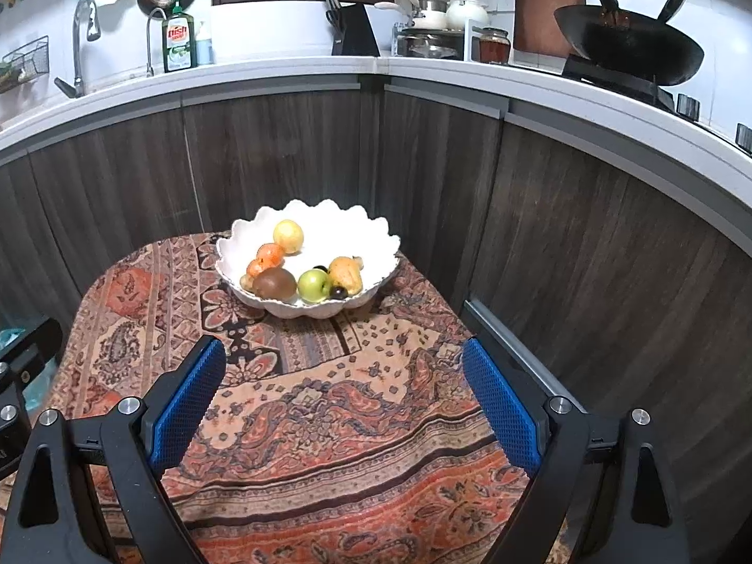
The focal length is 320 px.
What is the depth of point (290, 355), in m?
0.396
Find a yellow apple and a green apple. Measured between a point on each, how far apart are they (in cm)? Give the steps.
Yellow apple: pixel (288, 235), depth ≈ 54.9 cm
Green apple: pixel (316, 285), depth ≈ 44.9 cm
Offset in the image plane ≈ 9.2 cm
Depth offset = 54.9 - 44.9 = 10.0 cm
Distance = sqrt(offset in the image plane^2 + depth offset^2) = sqrt(9.2^2 + 10.0^2) = 13.6 cm
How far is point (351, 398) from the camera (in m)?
0.342
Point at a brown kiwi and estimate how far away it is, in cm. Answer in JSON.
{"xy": [275, 283], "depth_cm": 43.5}
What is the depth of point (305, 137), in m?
0.704
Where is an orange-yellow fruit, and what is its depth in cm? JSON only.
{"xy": [346, 272], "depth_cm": 47.8}
